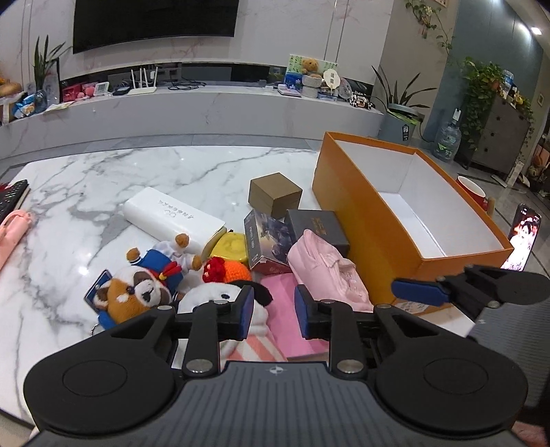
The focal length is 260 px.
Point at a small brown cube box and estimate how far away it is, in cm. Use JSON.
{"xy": [272, 194], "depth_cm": 35.5}
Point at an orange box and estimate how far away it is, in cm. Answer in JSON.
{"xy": [390, 182], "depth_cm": 48.6}
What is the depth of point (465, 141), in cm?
202.6
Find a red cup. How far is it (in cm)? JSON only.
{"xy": [474, 191], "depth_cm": 44.0}
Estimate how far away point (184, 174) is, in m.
0.448
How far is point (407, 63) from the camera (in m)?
1.630
